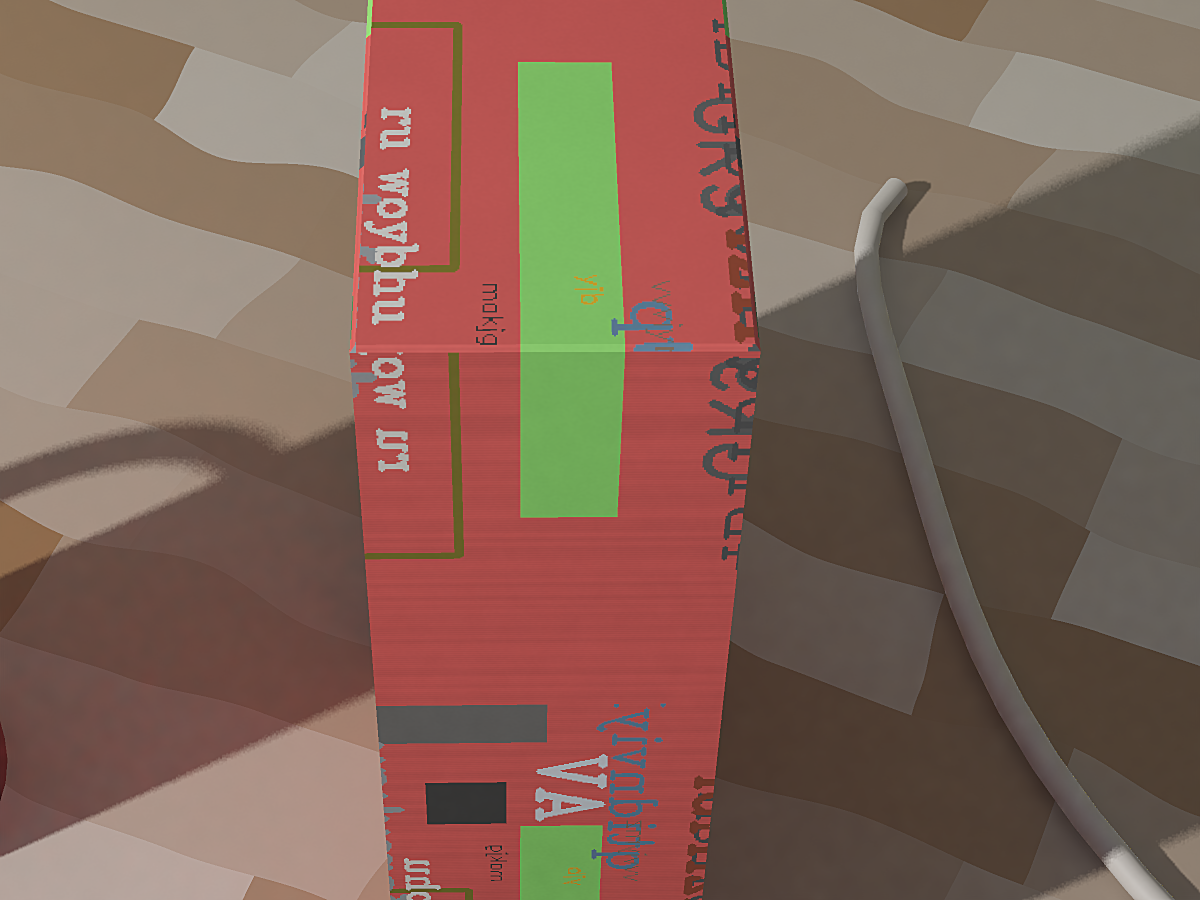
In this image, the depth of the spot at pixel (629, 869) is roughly 45.7 centimeters.
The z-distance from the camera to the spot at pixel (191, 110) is 69.8 centimeters.
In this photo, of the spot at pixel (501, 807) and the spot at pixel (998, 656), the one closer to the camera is the spot at pixel (501, 807).
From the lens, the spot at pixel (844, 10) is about 73.5 centimeters away.
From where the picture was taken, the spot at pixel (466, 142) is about 37.9 centimeters away.
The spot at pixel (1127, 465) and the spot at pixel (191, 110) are 27.8 centimeters apart.
